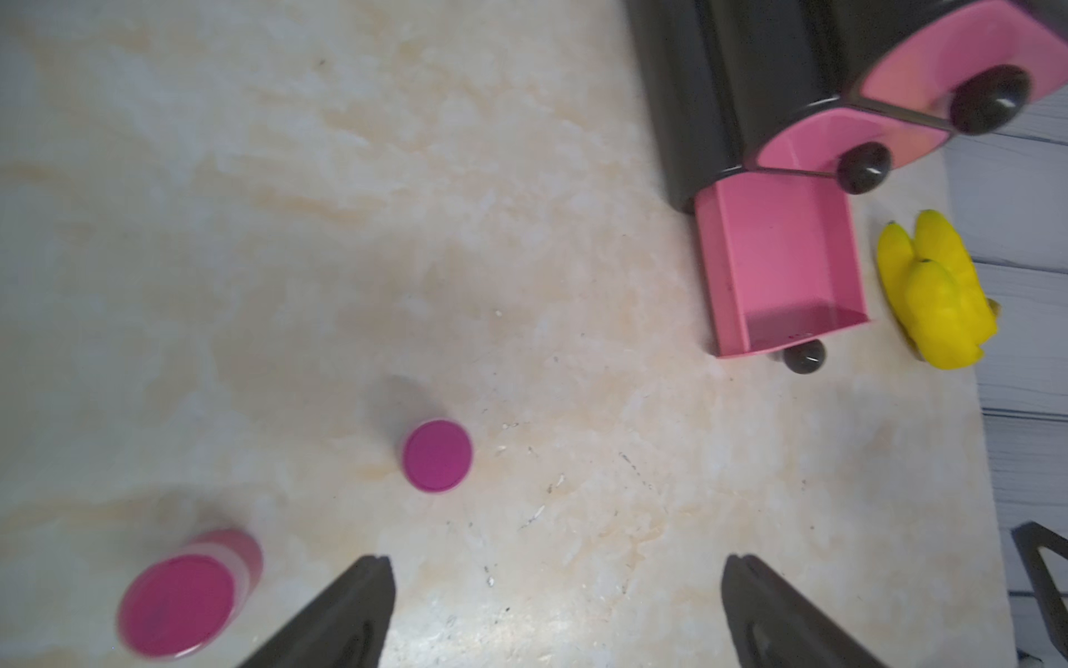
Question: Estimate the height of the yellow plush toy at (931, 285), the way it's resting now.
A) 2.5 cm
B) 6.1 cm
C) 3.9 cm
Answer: B

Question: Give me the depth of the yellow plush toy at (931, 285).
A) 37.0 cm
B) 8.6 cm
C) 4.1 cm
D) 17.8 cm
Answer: A

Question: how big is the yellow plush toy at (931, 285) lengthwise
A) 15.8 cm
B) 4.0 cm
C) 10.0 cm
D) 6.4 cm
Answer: A

